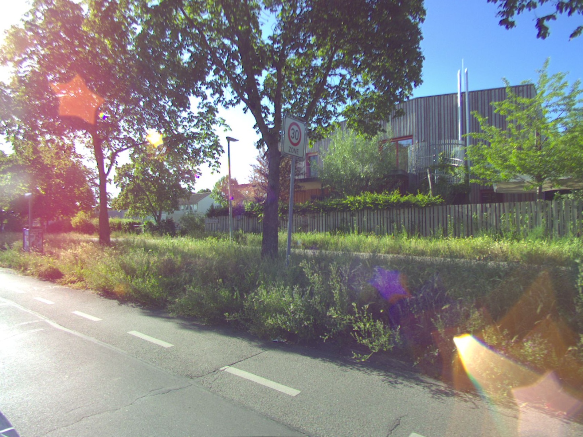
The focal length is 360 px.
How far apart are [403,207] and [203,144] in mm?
9404

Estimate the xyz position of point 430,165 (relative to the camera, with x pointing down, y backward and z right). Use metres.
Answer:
(-2.65, -19.30, 7.14)

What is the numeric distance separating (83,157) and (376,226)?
14.3 m

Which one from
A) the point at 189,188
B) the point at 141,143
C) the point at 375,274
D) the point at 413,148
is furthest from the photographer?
the point at 189,188

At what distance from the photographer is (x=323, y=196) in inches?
875

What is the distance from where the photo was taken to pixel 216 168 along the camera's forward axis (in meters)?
16.8

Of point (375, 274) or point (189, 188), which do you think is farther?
point (189, 188)

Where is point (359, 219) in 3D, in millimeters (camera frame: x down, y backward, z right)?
(42, -17560, 3184)

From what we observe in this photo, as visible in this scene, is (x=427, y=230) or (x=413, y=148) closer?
(x=427, y=230)

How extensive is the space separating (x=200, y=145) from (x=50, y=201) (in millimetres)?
41024

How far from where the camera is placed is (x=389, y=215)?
1664 cm

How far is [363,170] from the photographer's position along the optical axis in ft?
68.0

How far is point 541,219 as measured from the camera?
43.9ft

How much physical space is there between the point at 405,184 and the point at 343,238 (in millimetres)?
8435

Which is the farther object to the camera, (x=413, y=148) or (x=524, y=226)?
(x=413, y=148)

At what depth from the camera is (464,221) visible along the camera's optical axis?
14.8 meters

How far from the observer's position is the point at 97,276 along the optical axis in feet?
27.4

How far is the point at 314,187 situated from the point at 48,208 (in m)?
39.1

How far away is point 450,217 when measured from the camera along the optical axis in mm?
15104

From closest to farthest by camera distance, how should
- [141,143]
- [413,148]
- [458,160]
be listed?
[141,143], [458,160], [413,148]

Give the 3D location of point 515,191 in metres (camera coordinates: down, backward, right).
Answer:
(-1.17, -16.88, 9.89)

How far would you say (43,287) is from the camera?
8716mm

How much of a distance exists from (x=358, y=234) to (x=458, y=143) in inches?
285
